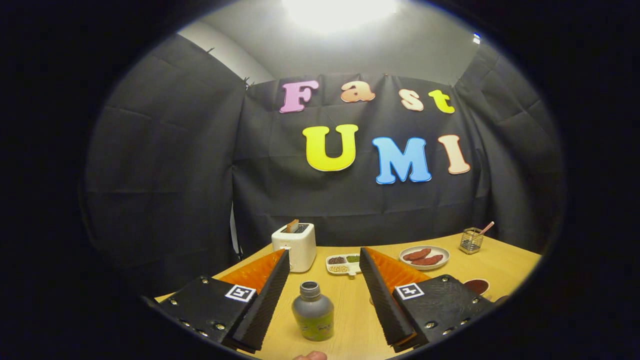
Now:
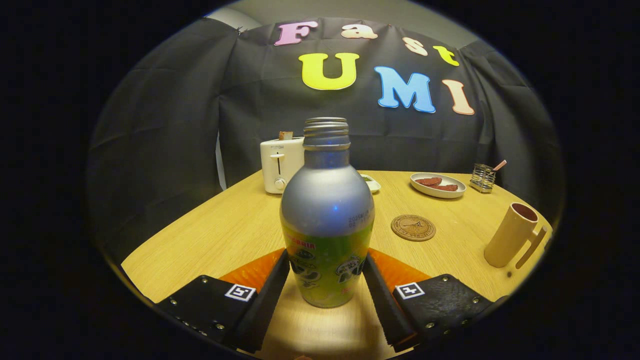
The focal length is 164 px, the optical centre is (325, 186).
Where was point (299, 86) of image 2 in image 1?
[304, 166]
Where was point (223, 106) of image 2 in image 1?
[236, 177]
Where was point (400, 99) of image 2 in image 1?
[396, 173]
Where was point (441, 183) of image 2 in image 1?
[428, 254]
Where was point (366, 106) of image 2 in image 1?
[365, 185]
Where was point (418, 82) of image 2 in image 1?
[414, 148]
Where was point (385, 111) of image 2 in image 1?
[382, 188]
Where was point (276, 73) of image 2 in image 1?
[283, 150]
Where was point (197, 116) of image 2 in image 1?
[212, 186]
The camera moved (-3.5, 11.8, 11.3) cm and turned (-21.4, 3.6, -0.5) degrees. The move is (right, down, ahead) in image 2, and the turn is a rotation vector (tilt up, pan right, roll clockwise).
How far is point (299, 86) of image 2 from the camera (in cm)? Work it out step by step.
Same point in image 1: (304, 166)
Lens distortion: too large to triangulate
Estimated depth ≈ 62.8 cm
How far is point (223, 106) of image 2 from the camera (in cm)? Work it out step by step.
Same point in image 1: (236, 177)
Lens distortion: too large to triangulate
Estimated depth ≈ 64.2 cm
